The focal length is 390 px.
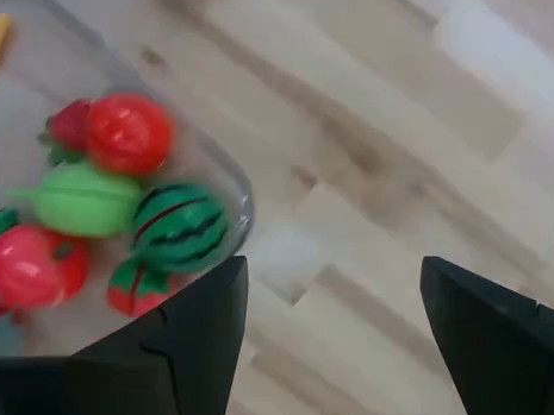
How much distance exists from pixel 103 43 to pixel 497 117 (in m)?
0.298

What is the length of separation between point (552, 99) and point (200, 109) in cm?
26.1

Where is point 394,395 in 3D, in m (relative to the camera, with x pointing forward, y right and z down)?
(0.294, 0.092, 0.146)

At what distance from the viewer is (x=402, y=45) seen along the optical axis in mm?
277

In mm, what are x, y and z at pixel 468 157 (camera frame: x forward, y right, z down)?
(278, 143, -37)

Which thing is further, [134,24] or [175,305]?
[134,24]

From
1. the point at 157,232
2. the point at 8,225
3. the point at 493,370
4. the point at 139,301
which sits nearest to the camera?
the point at 493,370

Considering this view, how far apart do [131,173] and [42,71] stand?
122mm

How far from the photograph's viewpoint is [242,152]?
0.293 metres

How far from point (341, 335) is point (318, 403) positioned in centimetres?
5.7

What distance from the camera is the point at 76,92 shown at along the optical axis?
11.87 inches

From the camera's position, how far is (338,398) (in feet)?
0.977

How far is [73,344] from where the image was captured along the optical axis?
1.032 ft

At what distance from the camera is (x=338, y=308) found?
0.963 feet

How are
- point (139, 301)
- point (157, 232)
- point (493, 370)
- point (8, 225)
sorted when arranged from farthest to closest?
point (8, 225) > point (139, 301) > point (157, 232) > point (493, 370)

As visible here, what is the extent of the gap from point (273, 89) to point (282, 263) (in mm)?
130

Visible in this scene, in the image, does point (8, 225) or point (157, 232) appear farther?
point (8, 225)

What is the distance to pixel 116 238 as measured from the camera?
1.002ft

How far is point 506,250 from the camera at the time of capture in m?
0.279

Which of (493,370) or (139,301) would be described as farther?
(139,301)

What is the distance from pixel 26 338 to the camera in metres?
0.318

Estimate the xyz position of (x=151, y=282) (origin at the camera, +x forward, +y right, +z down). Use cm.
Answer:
(26.4, -8.2, 5.0)
